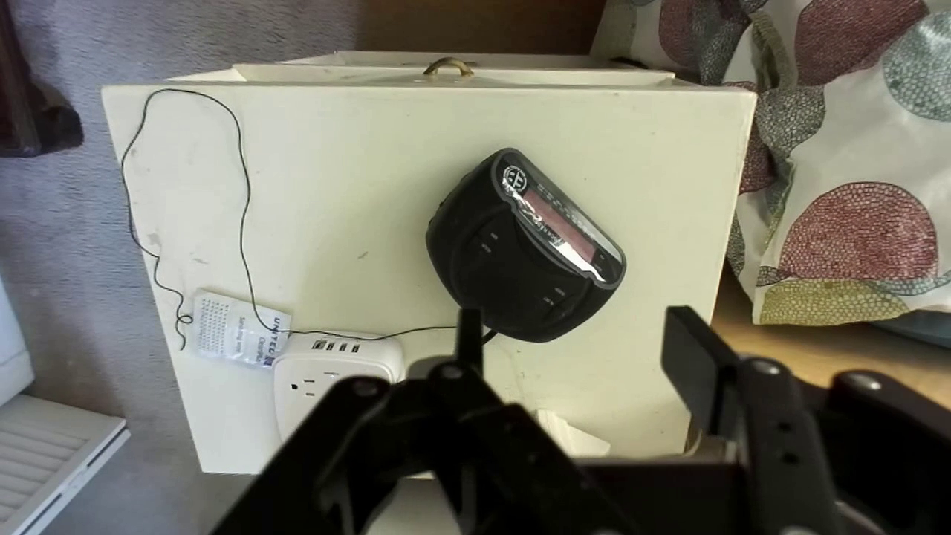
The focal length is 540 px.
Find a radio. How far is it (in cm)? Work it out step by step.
Position in the image: (519, 252)
Opposite edges: (451, 191), (587, 320)
Apparent size = √((587 − 451)² + (320 − 191)²) = 187 px
Real size ≈ 13.6 cm
Depth = focal length × real size / apparent size = 540 × 13.6 / 187 = 39.3 cm
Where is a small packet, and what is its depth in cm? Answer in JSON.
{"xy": [241, 328], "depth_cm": 45.4}
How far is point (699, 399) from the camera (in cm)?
14.2
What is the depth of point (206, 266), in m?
0.435
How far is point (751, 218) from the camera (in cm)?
53.9
